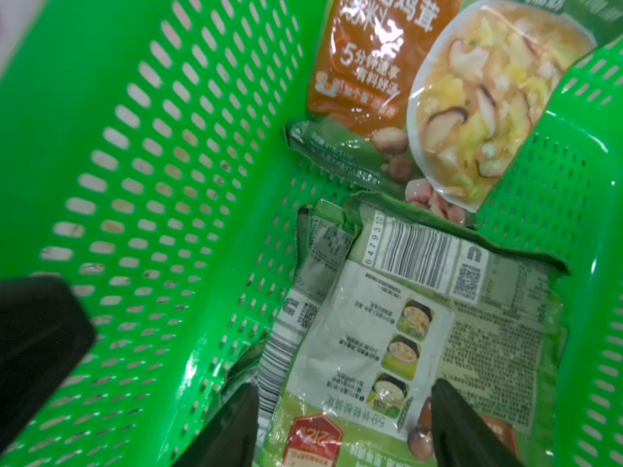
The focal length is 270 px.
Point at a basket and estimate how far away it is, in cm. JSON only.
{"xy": [131, 182], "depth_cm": 9.3}
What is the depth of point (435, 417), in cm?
9.4
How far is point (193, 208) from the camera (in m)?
0.122
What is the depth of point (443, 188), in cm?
14.7
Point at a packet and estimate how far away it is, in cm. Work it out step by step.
Location: (436, 308)
Edges: (303, 338), (557, 365)
Apparent span = √((557 − 303)² + (365 − 338)²) = 255 px
Real span ≈ 12.4 cm
Depth = focal length × real span / apparent span = 270 × 12.4 / 255 = 13.1 cm
